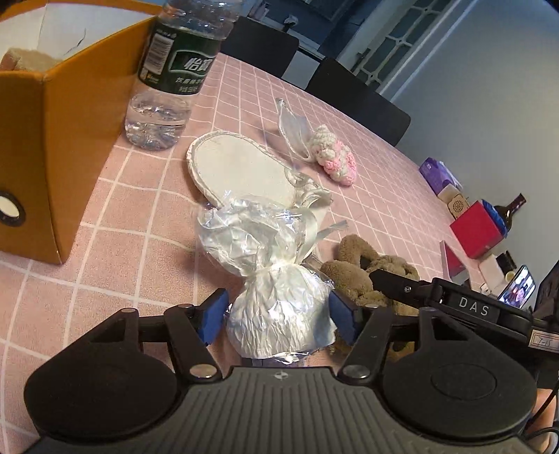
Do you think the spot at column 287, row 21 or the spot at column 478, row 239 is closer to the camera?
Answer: The spot at column 478, row 239.
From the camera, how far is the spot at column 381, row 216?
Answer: 41 centimeters.
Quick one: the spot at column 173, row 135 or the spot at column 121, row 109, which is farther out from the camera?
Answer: The spot at column 173, row 135.
